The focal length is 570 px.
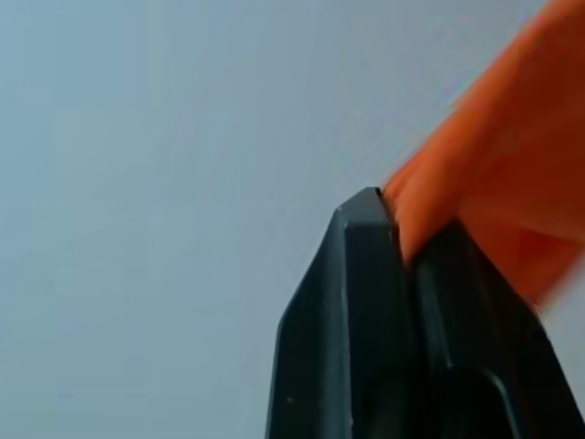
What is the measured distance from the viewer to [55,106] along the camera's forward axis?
40.5cm

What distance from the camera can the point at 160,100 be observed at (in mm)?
399

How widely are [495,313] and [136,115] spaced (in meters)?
0.367

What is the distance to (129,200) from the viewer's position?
1.349 feet

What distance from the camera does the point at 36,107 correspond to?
1.330 feet

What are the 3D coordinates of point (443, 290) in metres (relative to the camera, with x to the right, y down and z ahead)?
(0.018, 0.009, 0.068)

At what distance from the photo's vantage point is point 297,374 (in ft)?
0.216

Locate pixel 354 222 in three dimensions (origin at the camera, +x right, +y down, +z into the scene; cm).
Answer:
(0.8, 0.0, 7.7)

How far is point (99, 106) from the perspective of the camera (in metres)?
0.403

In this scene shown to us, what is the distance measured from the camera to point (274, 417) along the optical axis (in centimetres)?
6.4

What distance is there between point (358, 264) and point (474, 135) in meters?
0.025

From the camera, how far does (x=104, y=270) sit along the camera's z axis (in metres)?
0.420

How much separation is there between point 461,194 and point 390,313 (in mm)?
23

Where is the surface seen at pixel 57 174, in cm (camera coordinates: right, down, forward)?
(-16.3, -3.2, 40.4)

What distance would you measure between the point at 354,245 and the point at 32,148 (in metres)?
0.384

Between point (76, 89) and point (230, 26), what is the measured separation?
11.7 cm

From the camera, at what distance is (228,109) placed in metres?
0.398
